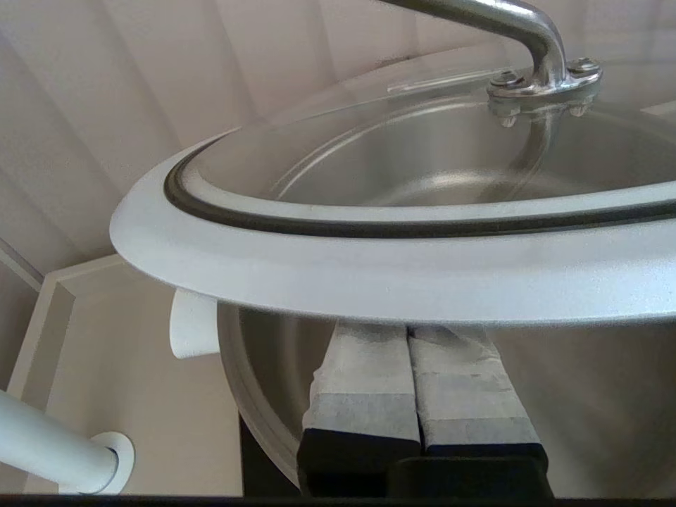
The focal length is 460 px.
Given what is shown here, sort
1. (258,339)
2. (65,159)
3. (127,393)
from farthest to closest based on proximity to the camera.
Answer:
1. (65,159)
2. (127,393)
3. (258,339)

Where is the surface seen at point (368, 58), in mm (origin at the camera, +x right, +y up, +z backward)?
(28, 176, -415)

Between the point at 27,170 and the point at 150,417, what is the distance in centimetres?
27.2

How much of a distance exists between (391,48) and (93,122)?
27.7 centimetres

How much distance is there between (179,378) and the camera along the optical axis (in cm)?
36.8

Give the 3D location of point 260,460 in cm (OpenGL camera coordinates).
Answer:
(-5.2, -14.0, -31.0)

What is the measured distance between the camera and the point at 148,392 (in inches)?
14.37

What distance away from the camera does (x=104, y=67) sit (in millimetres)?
395

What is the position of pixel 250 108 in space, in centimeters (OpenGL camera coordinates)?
(-8.1, 13.6, -43.4)

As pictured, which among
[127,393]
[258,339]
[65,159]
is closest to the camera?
[258,339]

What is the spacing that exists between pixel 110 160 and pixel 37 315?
163 mm

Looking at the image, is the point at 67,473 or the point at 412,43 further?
the point at 412,43

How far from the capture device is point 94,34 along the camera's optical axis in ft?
1.235

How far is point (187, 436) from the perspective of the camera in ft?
1.095

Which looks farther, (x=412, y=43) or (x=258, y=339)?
(x=412, y=43)

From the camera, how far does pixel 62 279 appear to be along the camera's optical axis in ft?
1.567

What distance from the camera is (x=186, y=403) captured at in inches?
13.83

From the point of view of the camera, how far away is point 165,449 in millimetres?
331

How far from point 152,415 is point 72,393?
8.3 cm

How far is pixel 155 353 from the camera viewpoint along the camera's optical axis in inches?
15.33

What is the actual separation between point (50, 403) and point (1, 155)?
0.231m

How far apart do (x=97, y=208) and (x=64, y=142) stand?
7.7 cm

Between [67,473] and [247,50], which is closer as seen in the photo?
[67,473]
